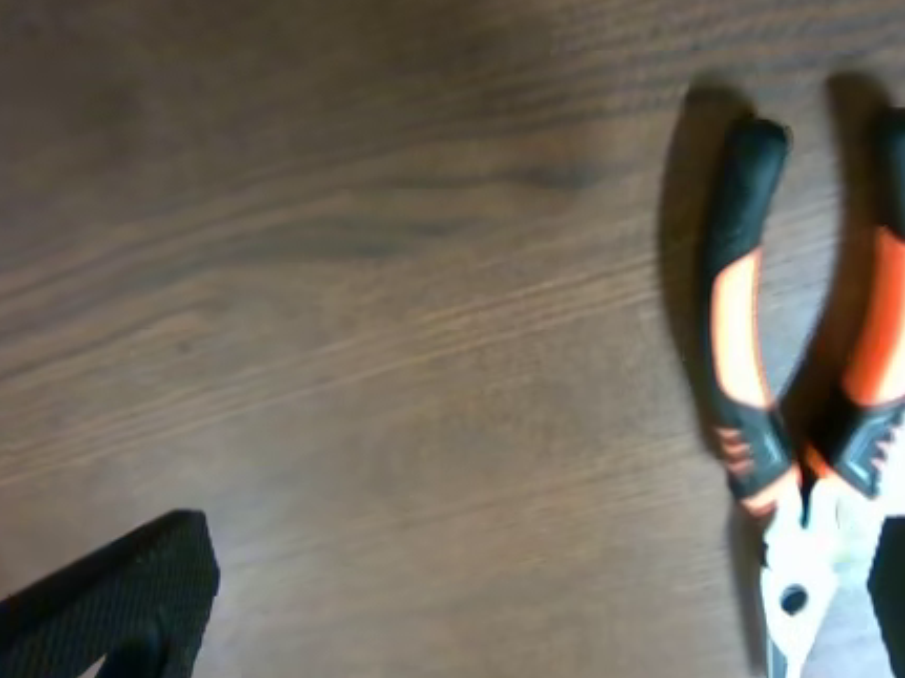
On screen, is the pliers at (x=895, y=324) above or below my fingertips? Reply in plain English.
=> In the shot, the pliers at (x=895, y=324) is above the fingertips.
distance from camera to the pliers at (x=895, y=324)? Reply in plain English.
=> Roughly 146 millimetres.
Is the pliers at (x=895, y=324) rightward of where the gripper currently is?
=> Yes
